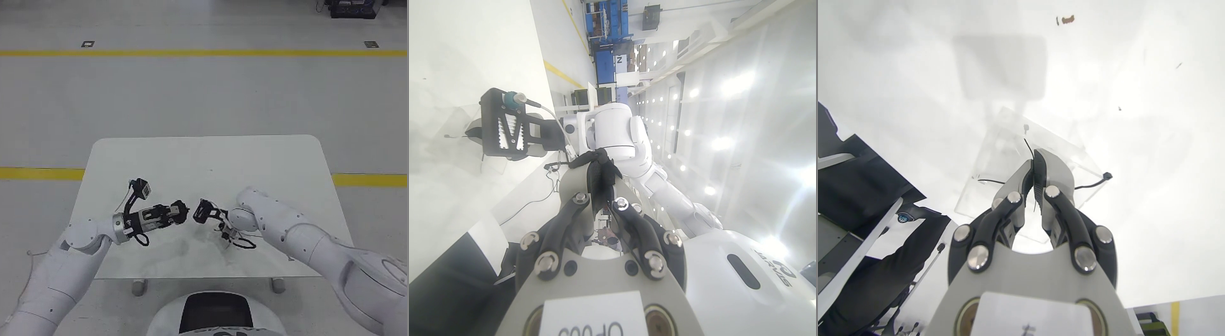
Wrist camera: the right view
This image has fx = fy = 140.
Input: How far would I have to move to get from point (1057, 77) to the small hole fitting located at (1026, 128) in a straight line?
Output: Roughly 4.9 cm in a straight line.
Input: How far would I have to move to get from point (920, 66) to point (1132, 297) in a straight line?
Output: Roughly 49.2 cm in a straight line.
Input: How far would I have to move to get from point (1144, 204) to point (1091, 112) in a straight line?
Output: Roughly 13.6 cm in a straight line.
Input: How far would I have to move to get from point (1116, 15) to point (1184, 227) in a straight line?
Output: Roughly 25.6 cm in a straight line.
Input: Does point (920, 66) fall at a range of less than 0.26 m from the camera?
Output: yes
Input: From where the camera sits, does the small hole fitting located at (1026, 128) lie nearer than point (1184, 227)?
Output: yes
